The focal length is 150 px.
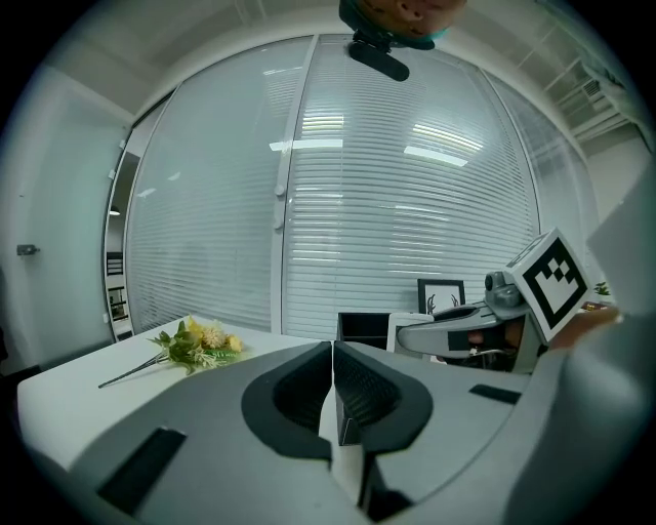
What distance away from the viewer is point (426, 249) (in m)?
0.420

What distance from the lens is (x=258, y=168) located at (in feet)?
1.411

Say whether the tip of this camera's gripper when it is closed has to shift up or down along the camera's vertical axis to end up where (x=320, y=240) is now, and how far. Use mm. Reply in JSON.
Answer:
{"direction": "up", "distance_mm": 119}

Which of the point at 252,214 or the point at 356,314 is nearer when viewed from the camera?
the point at 356,314

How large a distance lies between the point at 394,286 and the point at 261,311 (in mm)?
408

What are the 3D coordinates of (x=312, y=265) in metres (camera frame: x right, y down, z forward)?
(-0.052, 0.005, 0.444)

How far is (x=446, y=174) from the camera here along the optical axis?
40.3cm

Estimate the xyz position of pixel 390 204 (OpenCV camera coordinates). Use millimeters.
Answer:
(176, -173, 422)

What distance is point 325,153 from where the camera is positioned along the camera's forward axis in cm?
42.4

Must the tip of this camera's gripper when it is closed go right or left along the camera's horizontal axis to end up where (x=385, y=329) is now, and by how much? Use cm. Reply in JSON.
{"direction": "right", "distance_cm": 10.1}

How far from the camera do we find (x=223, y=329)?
407 mm

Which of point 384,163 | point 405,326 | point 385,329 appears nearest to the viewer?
point 405,326

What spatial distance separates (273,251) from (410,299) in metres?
0.429

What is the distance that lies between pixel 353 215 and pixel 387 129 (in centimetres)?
34.1

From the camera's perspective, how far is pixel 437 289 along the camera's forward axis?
0.380 meters

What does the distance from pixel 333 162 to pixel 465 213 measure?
1.523 ft

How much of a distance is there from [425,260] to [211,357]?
579 mm

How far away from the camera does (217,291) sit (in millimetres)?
457

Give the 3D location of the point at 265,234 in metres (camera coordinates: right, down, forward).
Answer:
(-0.190, -0.087, 0.436)

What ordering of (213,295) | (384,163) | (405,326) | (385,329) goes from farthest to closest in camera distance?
1. (213,295)
2. (384,163)
3. (385,329)
4. (405,326)

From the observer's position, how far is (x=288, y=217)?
1.438ft

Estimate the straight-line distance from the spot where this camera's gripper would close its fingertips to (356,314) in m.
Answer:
0.179

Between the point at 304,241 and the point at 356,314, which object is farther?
the point at 304,241

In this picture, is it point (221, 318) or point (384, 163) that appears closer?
point (384, 163)

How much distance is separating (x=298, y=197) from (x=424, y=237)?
1.300 ft

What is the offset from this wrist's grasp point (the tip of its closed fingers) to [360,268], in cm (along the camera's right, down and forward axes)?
(7.9, -4.0, 32.6)

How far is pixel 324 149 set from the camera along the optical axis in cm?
42.3
